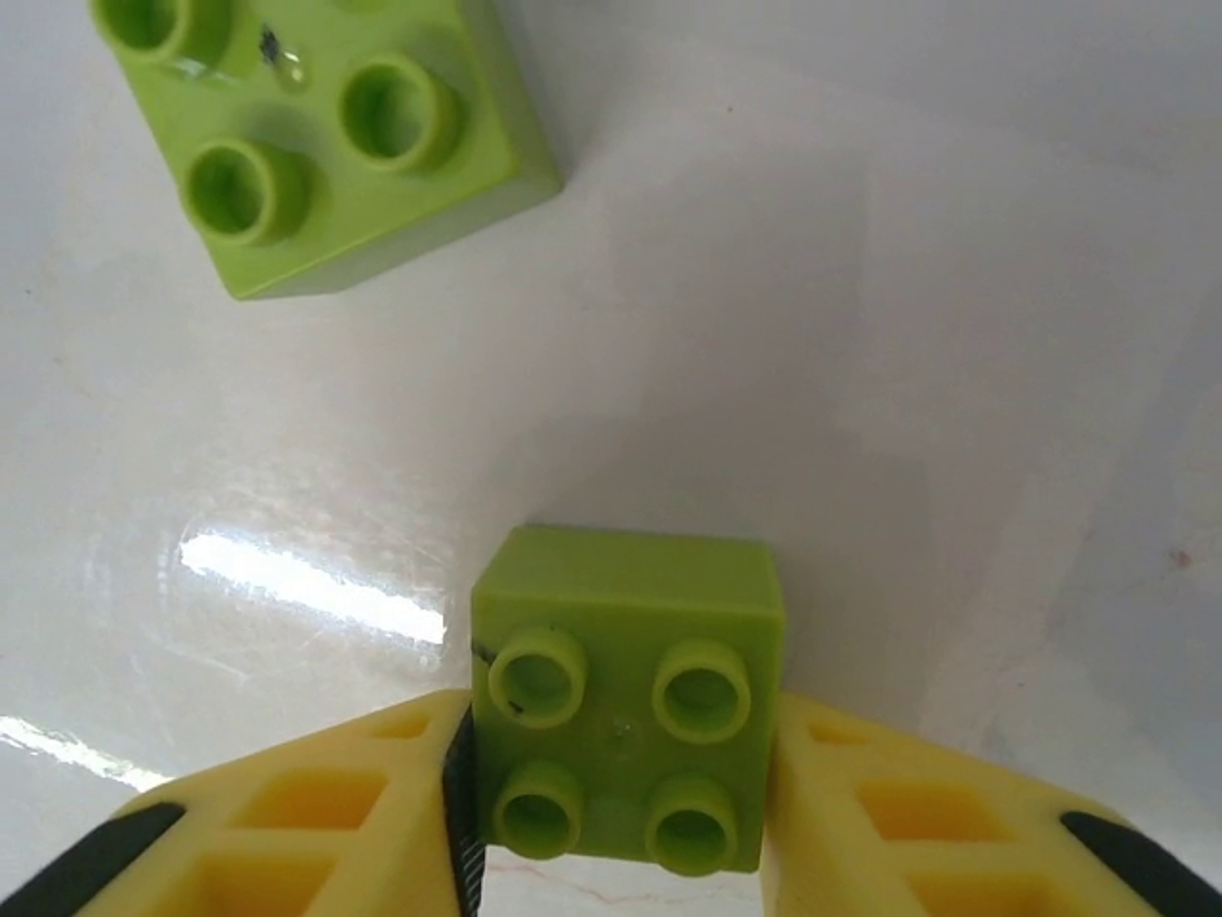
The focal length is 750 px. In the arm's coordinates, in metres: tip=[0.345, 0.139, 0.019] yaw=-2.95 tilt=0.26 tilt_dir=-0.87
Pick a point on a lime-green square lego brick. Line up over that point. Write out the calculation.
Lime-green square lego brick: at (631, 652)
Spot straight below the gripper: (618, 727)
Offset right in the image: about 0.002 m
Offset up in the image: about 0.018 m
Image right, in the arm's axes = (cos(yaw), sin(yaw)) = (cos(-2.95), sin(-2.95)) = (-0.982, -0.190)
Image up, in the arm's axes = (-sin(yaw), cos(yaw)) = (0.190, -0.982)
Move = offset right * image right + offset up * image up = 0.002 * (-0.982, -0.190) + 0.018 * (0.190, -0.982) = (0.001, -0.018) m
New position = tip + move = (0.345, 0.139) + (0.001, -0.018) = (0.346, 0.121) m
Distance to move = sqrt(0.001^2 + (-0.018)^2) = 0.018 m
Lined up to begin with (within 0.02 m)? 0.018 < 0.02, so yes
